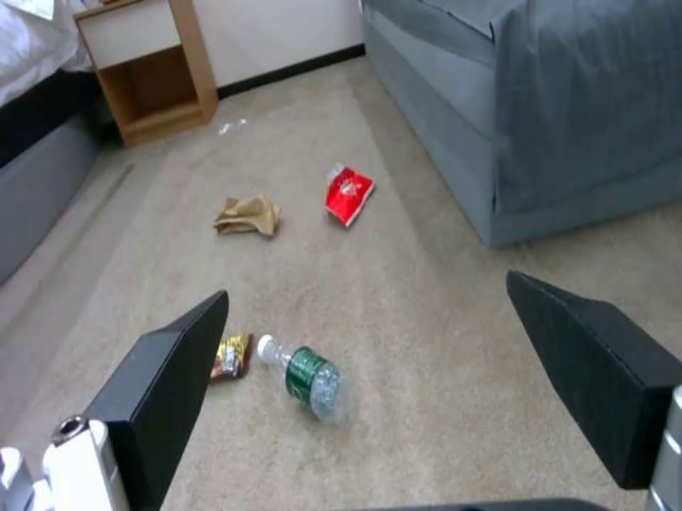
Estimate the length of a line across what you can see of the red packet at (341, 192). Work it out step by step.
Real size ~ 9.5 cm
Edge pixels: (328, 184), (363, 206)
Size in the image = sqrt((363 - 328)**2 + (206 - 184)**2) = 41 px
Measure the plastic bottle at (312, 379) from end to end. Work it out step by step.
Real size ~ 17.3 cm
Edge pixels: (261, 337), (347, 409)
Size in the image = sqrt((347 - 261)**2 + (409 - 337)**2) = 112 px
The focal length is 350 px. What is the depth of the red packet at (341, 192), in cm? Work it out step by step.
Depth = focal length * real size / size in the image = 350 * 9.5 / 41 = 81.1 cm
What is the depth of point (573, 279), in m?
0.582
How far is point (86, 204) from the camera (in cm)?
127.7
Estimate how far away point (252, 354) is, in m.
0.618
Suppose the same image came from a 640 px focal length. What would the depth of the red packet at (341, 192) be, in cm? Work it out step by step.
Depth = focal length * real size / size in the image = 640 * 9.5 / 41 = 148.3 cm
